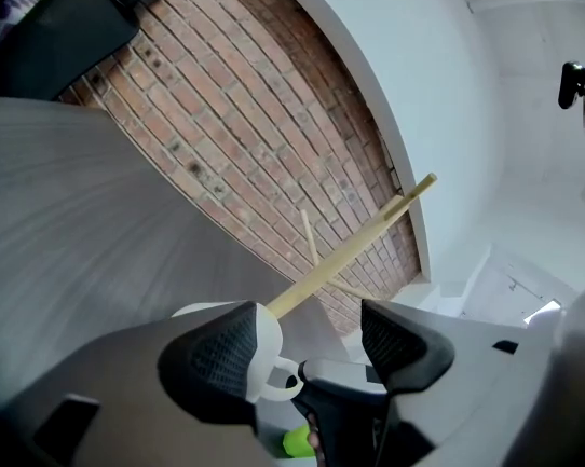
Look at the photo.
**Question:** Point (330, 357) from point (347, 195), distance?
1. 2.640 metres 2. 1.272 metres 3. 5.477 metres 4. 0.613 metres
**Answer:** 4

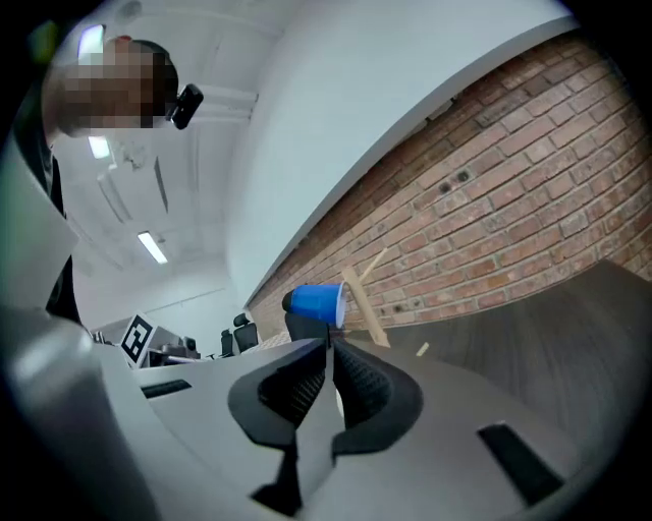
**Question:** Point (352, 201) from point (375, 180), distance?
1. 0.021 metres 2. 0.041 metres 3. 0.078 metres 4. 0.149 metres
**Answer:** 4

